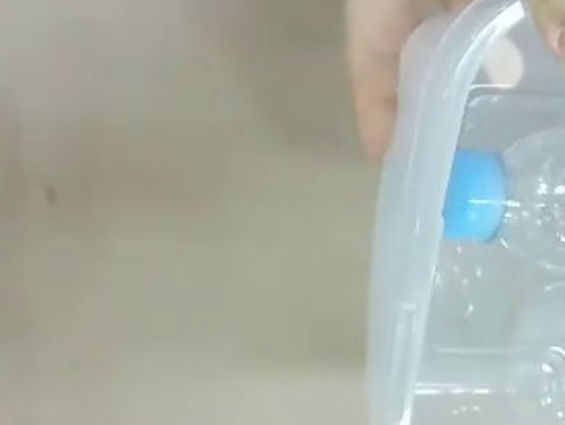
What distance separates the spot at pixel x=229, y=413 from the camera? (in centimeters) about 41.6 centimeters
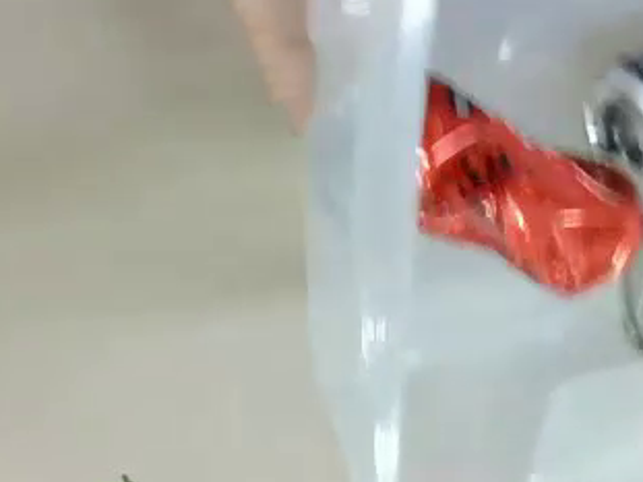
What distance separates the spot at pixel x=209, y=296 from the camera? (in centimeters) about 39.3 centimeters
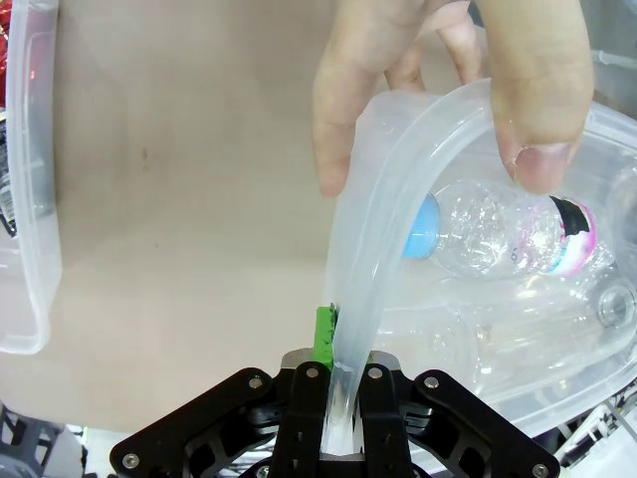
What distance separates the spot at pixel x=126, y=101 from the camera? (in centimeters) about 26.2 centimeters
